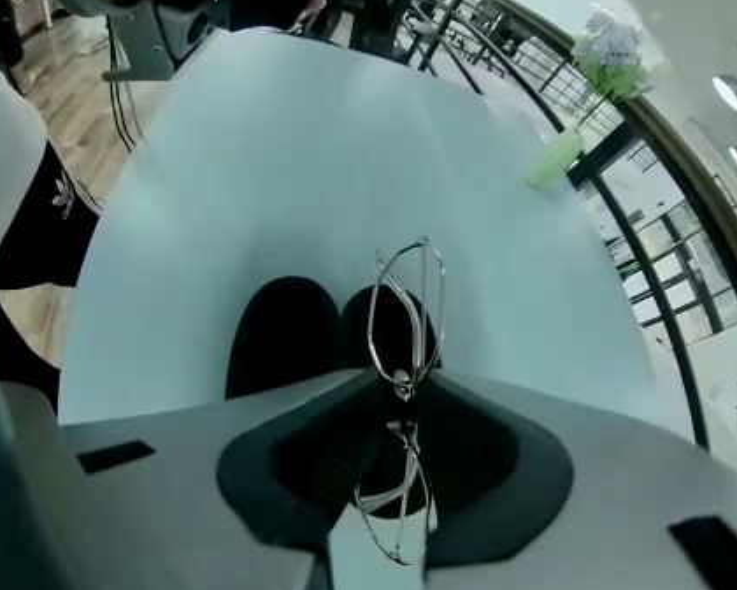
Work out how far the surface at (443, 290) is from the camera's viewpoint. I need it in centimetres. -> About 27.5 cm
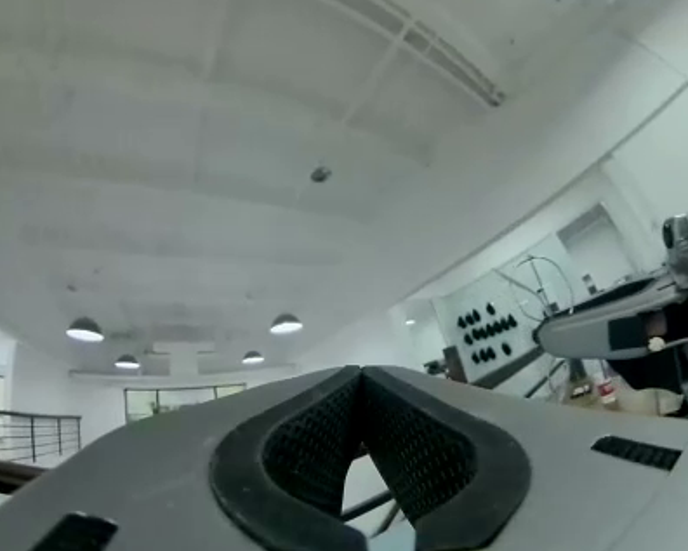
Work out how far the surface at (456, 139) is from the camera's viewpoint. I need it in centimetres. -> About 288.2 cm
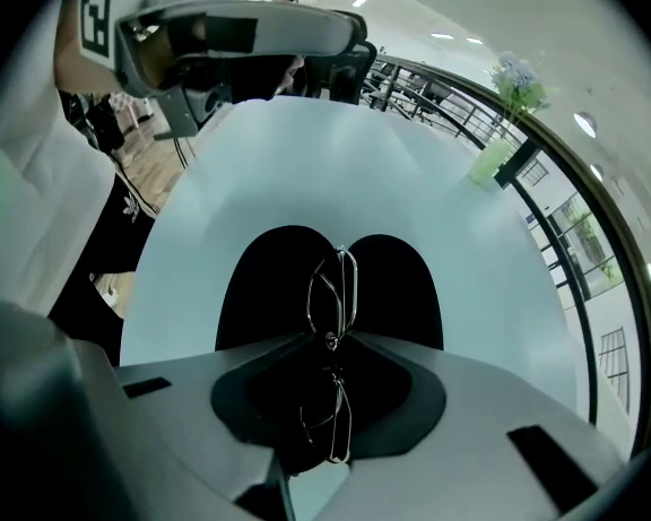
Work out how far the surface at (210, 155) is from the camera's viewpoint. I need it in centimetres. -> About 22.6 cm
